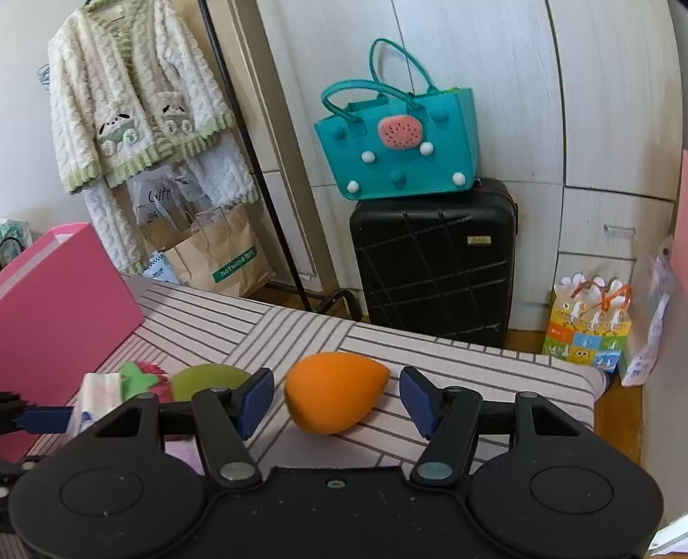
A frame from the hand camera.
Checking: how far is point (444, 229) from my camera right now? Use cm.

62.5

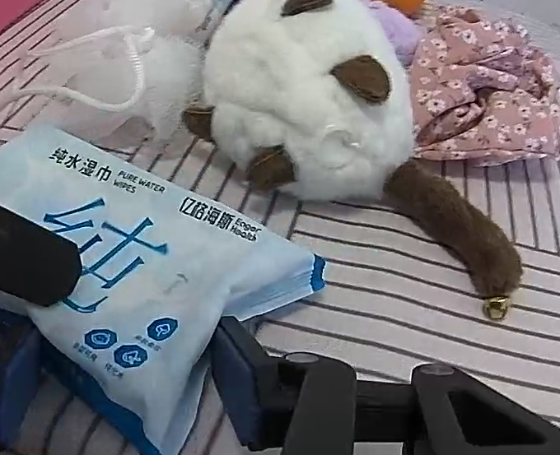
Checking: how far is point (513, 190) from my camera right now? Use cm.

25.3

